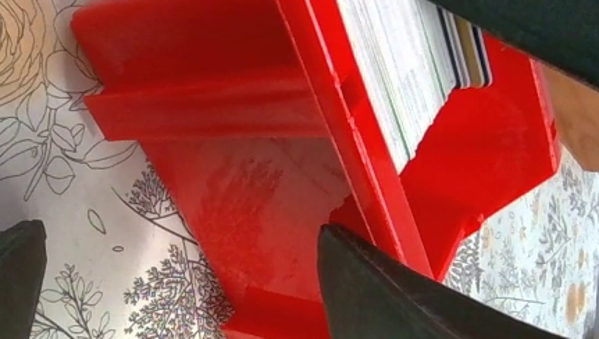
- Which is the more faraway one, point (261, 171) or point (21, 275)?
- point (261, 171)
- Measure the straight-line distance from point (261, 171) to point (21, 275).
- around 6.3 cm
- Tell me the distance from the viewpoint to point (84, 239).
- around 15.5 cm
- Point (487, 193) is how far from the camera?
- around 22.9 cm
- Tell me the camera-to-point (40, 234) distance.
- around 13.6 cm
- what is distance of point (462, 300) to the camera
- around 10.0 cm
